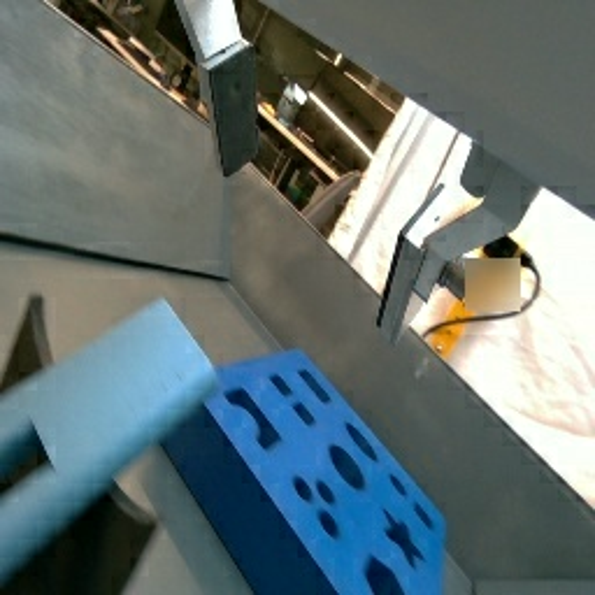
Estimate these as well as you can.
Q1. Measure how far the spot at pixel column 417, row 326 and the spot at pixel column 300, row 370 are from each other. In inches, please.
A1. 10.1 inches

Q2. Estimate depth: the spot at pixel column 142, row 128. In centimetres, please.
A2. 50.0 centimetres

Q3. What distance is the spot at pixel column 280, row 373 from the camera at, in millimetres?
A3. 396 millimetres

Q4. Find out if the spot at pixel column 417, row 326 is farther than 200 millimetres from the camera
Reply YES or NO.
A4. YES

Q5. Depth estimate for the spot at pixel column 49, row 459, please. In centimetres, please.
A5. 14.9 centimetres

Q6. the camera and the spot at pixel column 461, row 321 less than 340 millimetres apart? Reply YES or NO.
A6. NO

